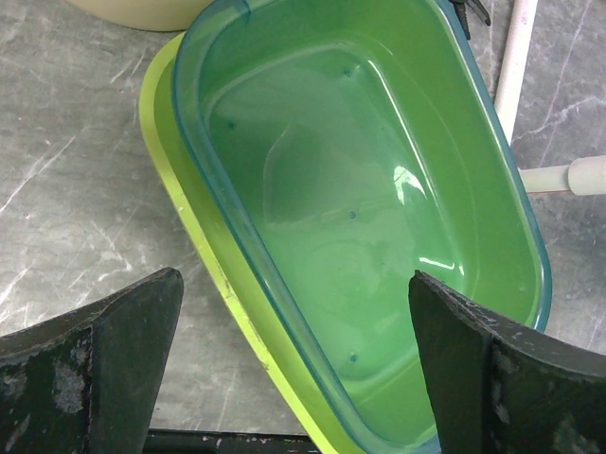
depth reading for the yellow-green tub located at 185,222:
25 centimetres
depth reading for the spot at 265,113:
35 centimetres
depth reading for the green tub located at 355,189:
39 centimetres
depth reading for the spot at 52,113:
29 centimetres
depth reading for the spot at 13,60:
28 centimetres
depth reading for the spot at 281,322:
26 centimetres
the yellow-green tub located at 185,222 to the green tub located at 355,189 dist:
19 centimetres
